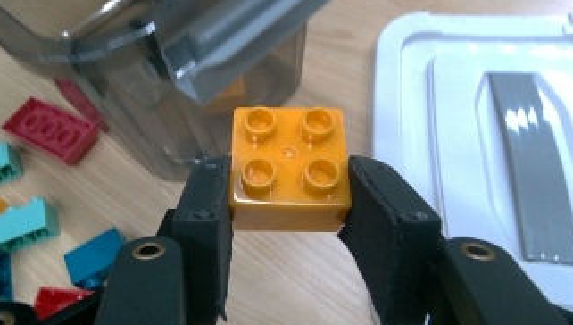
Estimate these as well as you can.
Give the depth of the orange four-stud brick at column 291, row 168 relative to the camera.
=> 0.100 metres
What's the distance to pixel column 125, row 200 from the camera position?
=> 0.235 metres
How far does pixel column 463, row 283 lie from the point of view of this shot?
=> 0.063 metres
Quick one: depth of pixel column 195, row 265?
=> 0.072 metres
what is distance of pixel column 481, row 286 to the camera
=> 0.062 metres
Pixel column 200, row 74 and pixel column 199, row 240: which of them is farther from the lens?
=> Pixel column 200, row 74
